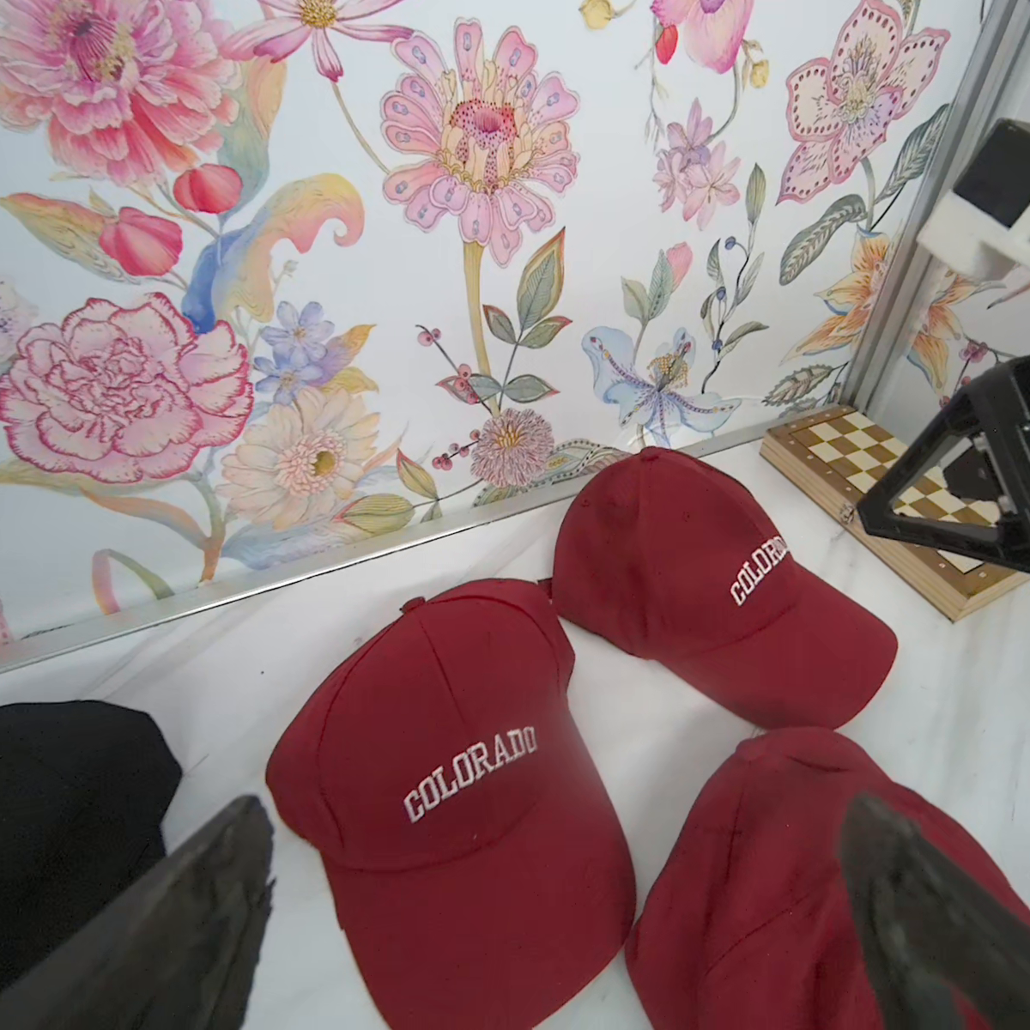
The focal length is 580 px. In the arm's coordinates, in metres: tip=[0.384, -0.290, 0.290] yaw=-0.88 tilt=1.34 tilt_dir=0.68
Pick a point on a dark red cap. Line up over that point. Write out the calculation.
Dark red cap: pixel (746, 949)
Spot straight below the gripper: below the image
Offset right in the image: about 0.088 m
Offset up in the image: about 0.033 m
Image right, in the arm's axes = (cos(yaw), sin(yaw)) = (cos(-0.88), sin(-0.88)) = (0.637, -0.771)
Image up, in the arm's axes = (-sin(yaw), cos(yaw)) = (0.771, 0.637)
Move = offset right * image right + offset up * image up = 0.088 * (0.637, -0.771) + 0.033 * (0.771, 0.637) = (0.081, -0.047) m
Goal = tip + move = (0.384, -0.290) + (0.081, -0.047) = (0.465, -0.337) m
Length of the move = sqrt(0.081^2 + (-0.047)^2) = 0.094 m
Lined up already (within 0.02 m)? 0.094 >= 0.02, so no
